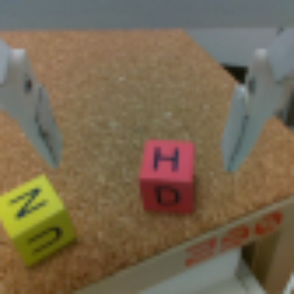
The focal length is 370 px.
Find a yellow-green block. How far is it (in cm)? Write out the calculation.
Location: (36, 218)
Edge pixels: (18, 191), (55, 251)
Span in pixels = √((55 − 18)² + (251 − 191)²) = 70 px
Physical span ≈ 4.5 cm
Distance = focal length × physical span / span in pixels = 370 × 4.5 / 70 = 23.8 cm
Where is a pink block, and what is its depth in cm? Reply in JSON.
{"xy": [166, 176], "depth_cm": 23.8}
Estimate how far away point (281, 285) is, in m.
0.39
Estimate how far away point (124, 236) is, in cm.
25.1
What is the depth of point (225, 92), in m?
0.35
